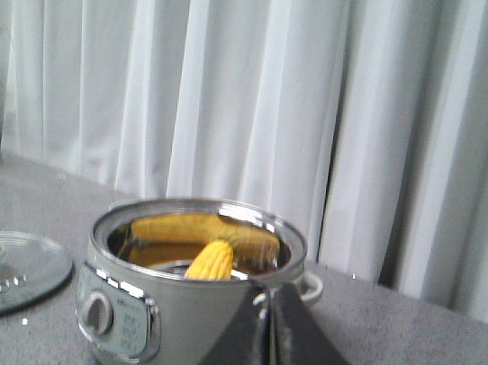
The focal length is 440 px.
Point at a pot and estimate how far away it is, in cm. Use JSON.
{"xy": [150, 321], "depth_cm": 37.9}
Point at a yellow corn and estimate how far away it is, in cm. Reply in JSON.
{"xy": [212, 262], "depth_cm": 49.3}
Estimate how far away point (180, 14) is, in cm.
88.6
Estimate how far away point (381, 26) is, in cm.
67.3
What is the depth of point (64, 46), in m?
1.070
